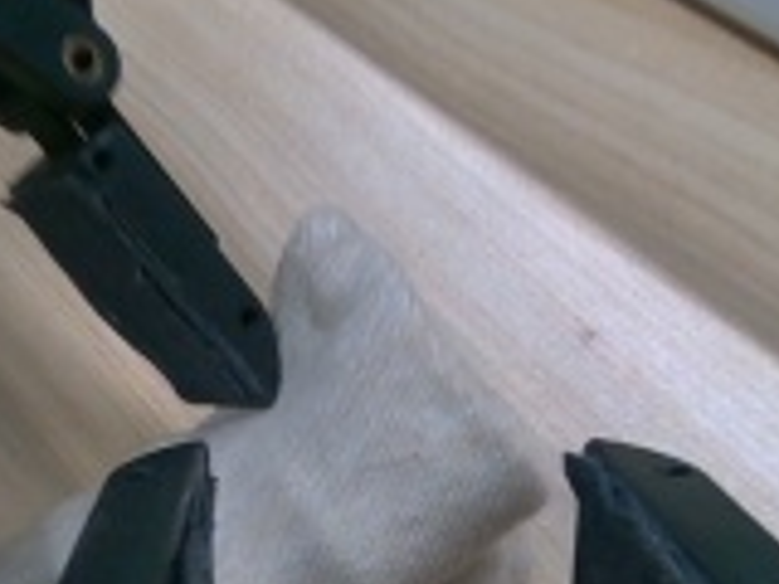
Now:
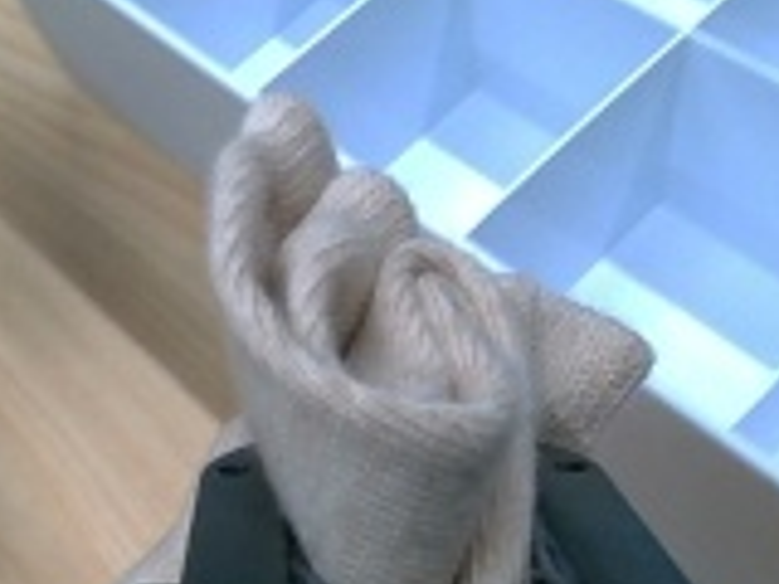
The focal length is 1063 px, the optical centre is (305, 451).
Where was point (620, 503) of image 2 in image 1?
on the gripper
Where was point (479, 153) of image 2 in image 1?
out of view
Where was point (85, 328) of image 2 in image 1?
[226, 0]
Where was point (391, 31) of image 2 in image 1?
out of view
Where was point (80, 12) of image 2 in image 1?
out of view
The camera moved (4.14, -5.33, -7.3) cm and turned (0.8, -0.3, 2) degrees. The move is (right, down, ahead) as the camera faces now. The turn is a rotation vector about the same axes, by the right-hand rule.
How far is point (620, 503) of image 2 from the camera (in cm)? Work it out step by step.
Same point in image 1: it moves with the camera, so can't triangulate
Depth by eye ≈ 8.9 cm
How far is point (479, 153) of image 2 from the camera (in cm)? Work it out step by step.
Same point in image 1: out of view, so can't triangulate
Depth by eye ≈ 27.8 cm
